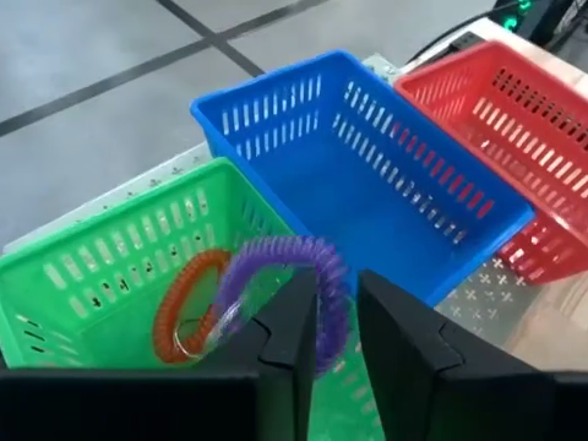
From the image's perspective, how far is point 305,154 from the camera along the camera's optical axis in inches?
10.56

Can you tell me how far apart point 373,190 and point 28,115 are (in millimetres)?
1791

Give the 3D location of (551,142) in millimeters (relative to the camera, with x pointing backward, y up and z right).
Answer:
(-277, 55, 183)

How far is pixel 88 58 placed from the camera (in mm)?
1848

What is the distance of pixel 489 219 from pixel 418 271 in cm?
4.9

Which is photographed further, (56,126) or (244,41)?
(244,41)

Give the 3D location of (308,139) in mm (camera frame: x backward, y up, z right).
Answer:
(-274, 56, 10)

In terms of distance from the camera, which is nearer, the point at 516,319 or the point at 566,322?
the point at 516,319

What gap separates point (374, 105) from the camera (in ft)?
0.822

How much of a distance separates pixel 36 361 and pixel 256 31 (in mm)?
2257

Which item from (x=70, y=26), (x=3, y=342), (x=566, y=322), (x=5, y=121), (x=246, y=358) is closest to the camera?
(x=246, y=358)

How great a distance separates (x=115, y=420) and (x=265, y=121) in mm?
222

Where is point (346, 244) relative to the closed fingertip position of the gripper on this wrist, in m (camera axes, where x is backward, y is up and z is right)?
(-0.131, 0.005, 0.020)

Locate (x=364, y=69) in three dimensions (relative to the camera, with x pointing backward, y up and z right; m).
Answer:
(-0.244, 0.093, 0.044)

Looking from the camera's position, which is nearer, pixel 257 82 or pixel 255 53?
pixel 257 82

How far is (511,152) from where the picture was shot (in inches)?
11.77

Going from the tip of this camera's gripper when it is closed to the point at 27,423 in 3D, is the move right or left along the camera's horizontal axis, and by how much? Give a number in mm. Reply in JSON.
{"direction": "left", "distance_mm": 36}

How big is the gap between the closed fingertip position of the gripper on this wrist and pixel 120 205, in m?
0.108

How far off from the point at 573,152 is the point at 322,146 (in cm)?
17.3

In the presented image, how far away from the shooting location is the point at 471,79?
0.920ft

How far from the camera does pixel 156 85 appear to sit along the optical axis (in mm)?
1792

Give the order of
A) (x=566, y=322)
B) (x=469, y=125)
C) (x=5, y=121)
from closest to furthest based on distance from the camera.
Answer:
(x=469, y=125)
(x=566, y=322)
(x=5, y=121)

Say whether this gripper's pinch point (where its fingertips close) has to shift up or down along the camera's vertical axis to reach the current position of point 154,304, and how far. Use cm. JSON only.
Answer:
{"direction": "down", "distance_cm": 2.4}

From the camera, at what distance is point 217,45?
2.016 meters

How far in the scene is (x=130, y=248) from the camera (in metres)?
0.185

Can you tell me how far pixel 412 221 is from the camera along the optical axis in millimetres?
255

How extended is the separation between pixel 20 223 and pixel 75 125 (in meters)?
0.481
